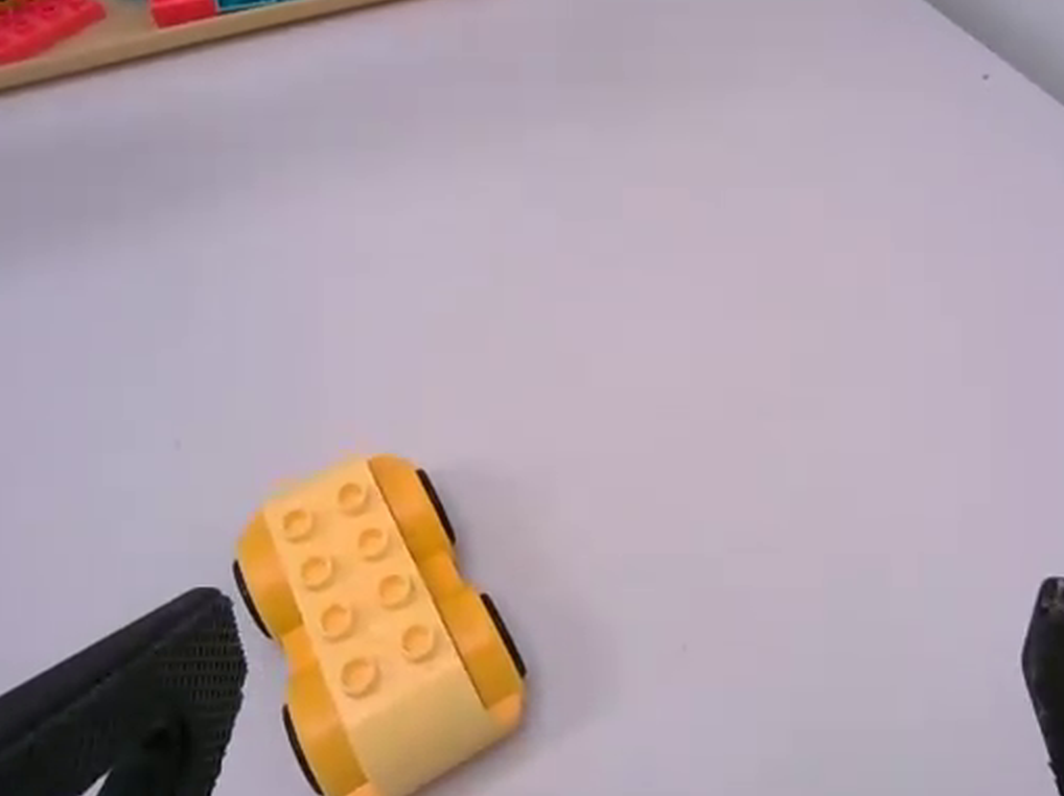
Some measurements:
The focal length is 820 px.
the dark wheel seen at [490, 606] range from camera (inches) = 9
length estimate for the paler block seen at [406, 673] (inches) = 3
